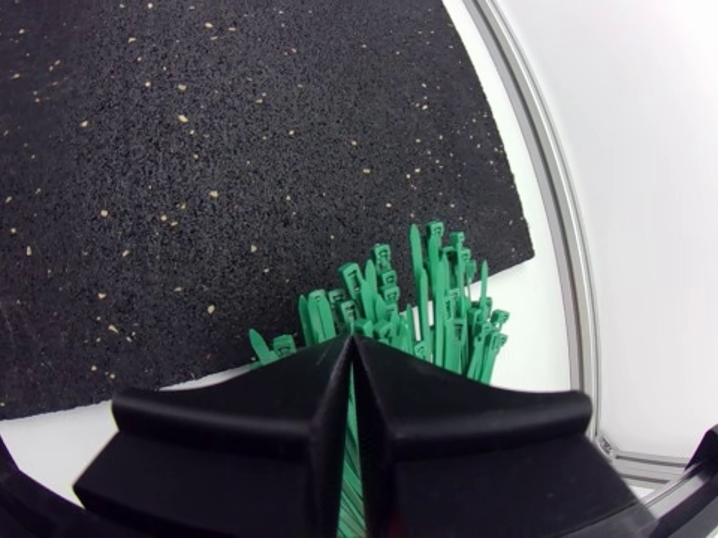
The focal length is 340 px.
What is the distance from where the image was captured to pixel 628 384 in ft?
1.181

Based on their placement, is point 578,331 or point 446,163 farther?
point 578,331

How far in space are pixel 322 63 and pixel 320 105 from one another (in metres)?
0.044

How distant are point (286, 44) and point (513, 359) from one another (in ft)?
1.247

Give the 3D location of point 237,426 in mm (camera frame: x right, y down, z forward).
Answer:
(-15, 20, 38)

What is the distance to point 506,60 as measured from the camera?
1.263ft

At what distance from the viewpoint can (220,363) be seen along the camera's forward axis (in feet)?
0.622

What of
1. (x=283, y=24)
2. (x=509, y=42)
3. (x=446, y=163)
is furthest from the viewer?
(x=509, y=42)

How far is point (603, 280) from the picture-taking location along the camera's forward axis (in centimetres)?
38.5

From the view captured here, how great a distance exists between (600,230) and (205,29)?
501mm

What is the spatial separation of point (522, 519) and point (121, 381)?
0.685 feet

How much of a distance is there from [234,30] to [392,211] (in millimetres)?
197

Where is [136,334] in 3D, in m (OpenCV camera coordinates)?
(-0.130, 0.040, 0.166)

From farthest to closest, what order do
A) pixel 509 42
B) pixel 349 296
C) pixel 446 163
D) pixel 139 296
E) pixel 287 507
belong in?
pixel 509 42, pixel 446 163, pixel 139 296, pixel 349 296, pixel 287 507

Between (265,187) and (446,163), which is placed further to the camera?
(446,163)

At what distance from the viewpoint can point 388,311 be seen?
0.490 feet

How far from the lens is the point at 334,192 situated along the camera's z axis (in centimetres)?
23.8

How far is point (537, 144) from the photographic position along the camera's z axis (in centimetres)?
38.9

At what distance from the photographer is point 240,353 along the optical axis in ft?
0.644

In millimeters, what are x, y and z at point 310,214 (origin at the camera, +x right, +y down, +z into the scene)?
(-33, -37, 227)

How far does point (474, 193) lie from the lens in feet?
1.017

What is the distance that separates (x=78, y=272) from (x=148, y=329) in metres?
0.057
